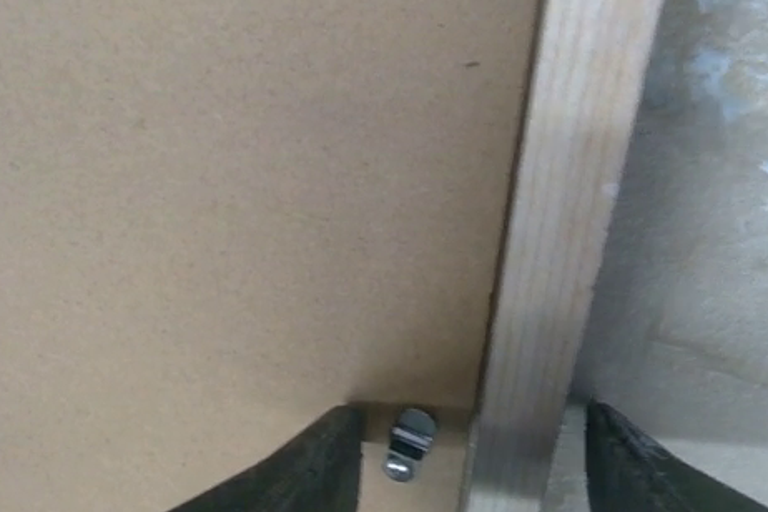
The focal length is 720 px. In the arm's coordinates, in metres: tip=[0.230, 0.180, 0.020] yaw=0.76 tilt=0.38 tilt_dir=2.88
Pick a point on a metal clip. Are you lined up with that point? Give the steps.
Metal clip: pixel (409, 439)
Where the gripper would land: (474, 423)
Offset right in the picture ≈ -0.015 m
Offset up in the picture ≈ -0.008 m
Picture right, in the arm's axes = (cos(yaw), sin(yaw)) = (cos(0.76), sin(0.76)) = (0.725, 0.689)
Picture up, in the arm's axes = (-sin(yaw), cos(yaw)) = (-0.689, 0.725)
Move = offset right × picture right + offset up × picture up = -0.015 × (0.725, 0.689) + (-0.008) × (-0.689, 0.725) = (-0.005, -0.016) m
New position = tip + move = (0.230, 0.180) + (-0.005, -0.016) = (0.225, 0.164) m
Distance to move = √((-0.005)² + (-0.016)²) = 0.017 m
Lined up (within 0.02 m)? 0.017 < 0.02, so yes
